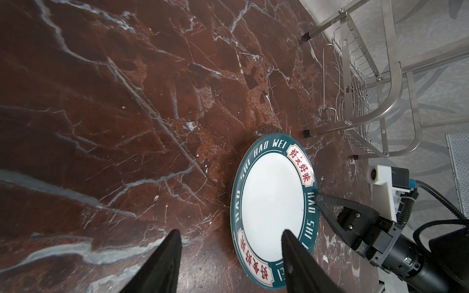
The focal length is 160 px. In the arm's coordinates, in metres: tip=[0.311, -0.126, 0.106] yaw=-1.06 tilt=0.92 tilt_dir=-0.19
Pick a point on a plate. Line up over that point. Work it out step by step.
Plate: at (276, 185)
Going straight down, the gripper lands at: (173, 212)
Offset right in the picture ≈ 0.159 m
Offset up in the picture ≈ 0.021 m
Picture right, in the arm's axes = (cos(yaw), sin(yaw)) = (cos(-1.06), sin(-1.06)) = (0.489, -0.872)
Picture up, in the arm's axes = (-sin(yaw), cos(yaw)) = (0.872, 0.489)
Move = offset right × picture right + offset up × picture up = 0.159 × (0.489, -0.872) + 0.021 × (0.872, 0.489) = (0.096, -0.128) m
Target = tip + move = (0.311, -0.126) + (0.096, -0.128) = (0.407, -0.254) m
Length of the move = √(0.096² + (-0.128)²) = 0.160 m
Lined up already (within 0.02 m)? 0.160 ≥ 0.02, so no
